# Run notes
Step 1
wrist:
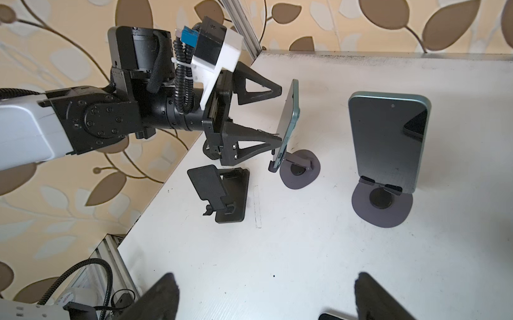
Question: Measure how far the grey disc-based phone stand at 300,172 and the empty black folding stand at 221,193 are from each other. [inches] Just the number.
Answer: 6.3

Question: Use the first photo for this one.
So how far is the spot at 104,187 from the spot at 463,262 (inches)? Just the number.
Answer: 29.6

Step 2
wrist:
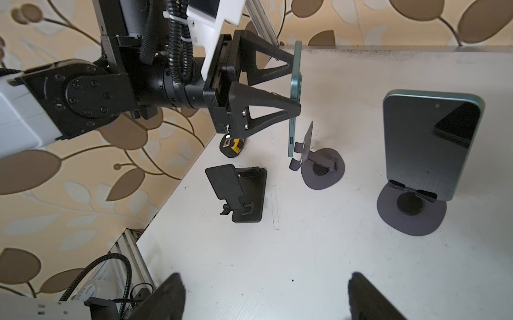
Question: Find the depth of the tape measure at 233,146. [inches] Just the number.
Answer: 21.0

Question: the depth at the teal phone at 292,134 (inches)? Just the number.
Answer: 11.0

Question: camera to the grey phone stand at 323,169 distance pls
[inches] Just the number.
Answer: 15.9

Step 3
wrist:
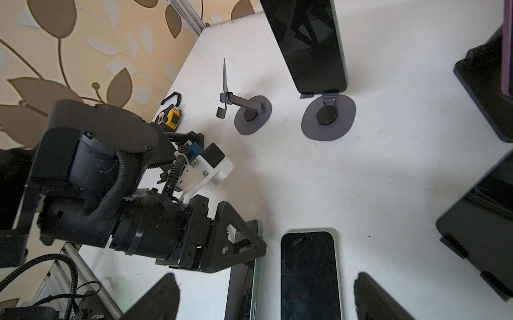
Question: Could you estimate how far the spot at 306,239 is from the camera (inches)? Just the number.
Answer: 10.4

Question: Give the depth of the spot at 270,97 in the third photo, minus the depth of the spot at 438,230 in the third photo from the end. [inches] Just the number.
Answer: 5.6

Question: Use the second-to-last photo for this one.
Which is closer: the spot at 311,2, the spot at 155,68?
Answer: spot at 155,68

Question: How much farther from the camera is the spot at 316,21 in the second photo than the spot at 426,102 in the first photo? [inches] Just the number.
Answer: 15.8

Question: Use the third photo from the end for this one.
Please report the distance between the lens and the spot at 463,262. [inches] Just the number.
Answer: 9.8

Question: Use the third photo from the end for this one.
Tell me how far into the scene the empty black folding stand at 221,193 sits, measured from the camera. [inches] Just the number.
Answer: 16.1

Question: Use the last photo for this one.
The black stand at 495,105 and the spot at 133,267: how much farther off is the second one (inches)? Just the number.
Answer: 7.7

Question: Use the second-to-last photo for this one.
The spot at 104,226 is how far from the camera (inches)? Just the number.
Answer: 23.8

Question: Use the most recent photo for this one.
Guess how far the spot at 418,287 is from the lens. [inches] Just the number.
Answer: 7.8

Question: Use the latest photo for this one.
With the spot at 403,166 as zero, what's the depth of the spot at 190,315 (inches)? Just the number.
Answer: 2.5

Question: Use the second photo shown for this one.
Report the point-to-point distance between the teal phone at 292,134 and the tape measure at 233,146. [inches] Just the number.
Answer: 10.9

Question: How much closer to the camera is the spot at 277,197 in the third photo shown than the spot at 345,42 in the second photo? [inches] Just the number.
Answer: 9.7

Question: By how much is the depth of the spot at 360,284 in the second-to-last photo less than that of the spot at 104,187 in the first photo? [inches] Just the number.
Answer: 20.1

